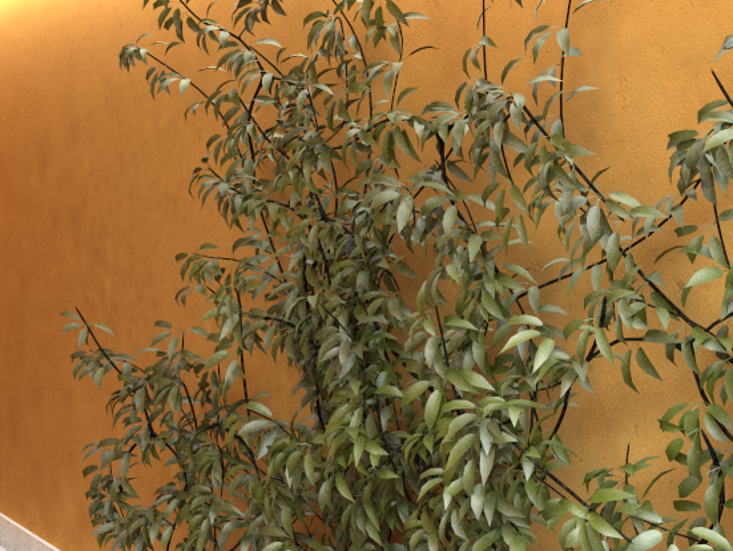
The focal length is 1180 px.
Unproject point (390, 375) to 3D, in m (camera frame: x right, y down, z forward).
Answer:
(0.05, 0.23, 2.79)

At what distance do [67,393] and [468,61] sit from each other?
2.63 m

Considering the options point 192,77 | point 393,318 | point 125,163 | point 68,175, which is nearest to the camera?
point 393,318

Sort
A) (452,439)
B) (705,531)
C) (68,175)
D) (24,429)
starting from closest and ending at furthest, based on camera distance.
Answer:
(705,531)
(452,439)
(68,175)
(24,429)

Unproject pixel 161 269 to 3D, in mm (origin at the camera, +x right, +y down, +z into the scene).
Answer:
(-734, -21, 4182)

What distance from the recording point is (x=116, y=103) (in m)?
4.45

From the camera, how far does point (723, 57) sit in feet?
7.80

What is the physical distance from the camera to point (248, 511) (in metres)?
2.85

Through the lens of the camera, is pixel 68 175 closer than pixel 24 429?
Yes

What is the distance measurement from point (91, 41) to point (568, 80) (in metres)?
2.53

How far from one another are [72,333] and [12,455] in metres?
0.90

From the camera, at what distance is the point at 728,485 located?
2.39m

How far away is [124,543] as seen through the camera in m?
3.52

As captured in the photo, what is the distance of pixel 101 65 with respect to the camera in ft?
14.9

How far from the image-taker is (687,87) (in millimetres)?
2444

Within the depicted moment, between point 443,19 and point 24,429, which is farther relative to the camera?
point 24,429

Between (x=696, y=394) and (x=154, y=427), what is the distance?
231 centimetres

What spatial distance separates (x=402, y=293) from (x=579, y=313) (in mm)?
601

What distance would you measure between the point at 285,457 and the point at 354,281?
1.47 ft

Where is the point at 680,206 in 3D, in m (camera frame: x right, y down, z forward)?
(0.58, -0.13, 2.27)

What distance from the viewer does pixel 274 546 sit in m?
2.76

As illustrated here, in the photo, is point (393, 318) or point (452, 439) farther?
point (393, 318)

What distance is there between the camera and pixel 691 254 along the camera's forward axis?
2264 mm
